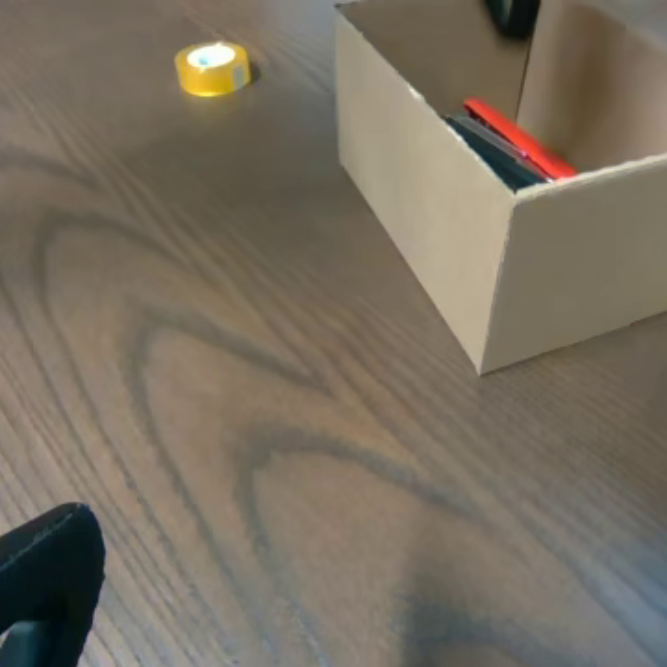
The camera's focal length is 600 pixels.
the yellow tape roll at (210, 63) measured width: 5.3 cm
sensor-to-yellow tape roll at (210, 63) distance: 45.1 cm
